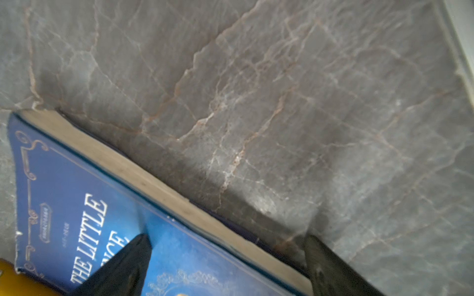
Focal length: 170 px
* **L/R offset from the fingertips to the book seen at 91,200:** 7.4 cm to the left.
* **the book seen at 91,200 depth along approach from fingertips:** 0.9 cm.
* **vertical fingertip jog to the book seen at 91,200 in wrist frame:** 2.2 cm up.
